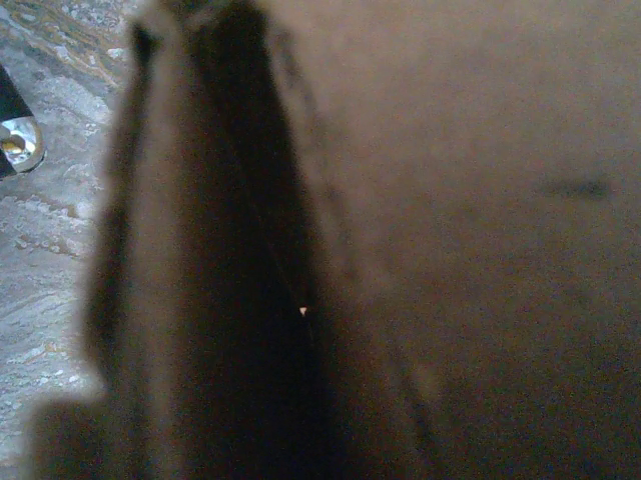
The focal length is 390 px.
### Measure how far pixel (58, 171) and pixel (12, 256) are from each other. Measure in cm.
4.5

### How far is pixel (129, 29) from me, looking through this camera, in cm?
20.5

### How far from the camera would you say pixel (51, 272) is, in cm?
19.1

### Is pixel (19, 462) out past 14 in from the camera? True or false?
False

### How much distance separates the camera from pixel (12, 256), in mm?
181

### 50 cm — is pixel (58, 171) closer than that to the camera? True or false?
True

